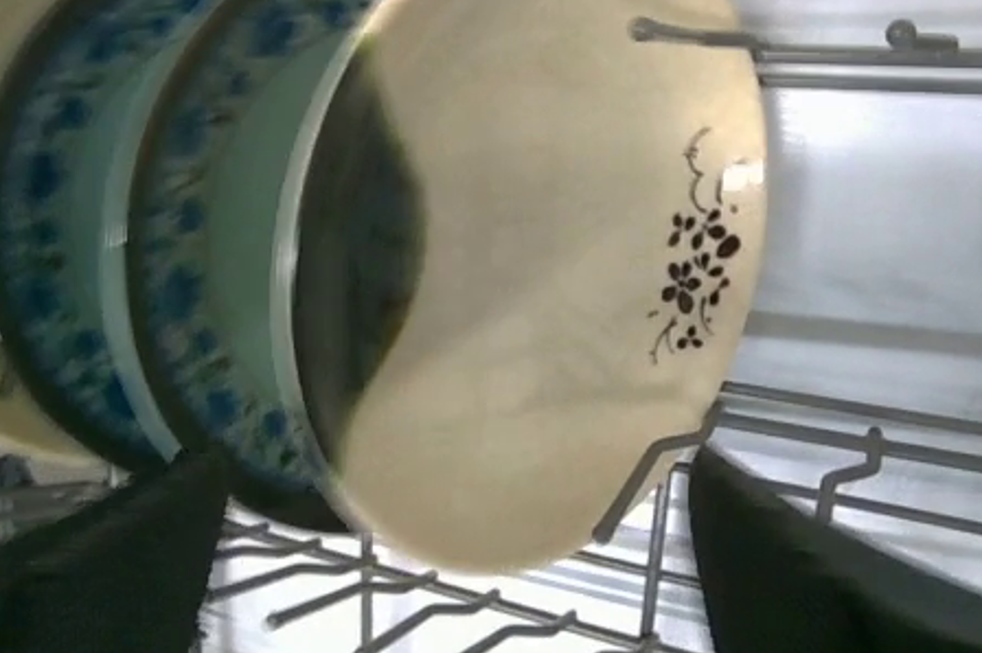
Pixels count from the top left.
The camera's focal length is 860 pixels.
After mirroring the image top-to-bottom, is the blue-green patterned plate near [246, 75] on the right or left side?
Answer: left
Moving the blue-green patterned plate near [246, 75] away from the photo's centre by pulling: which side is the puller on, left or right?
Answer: left
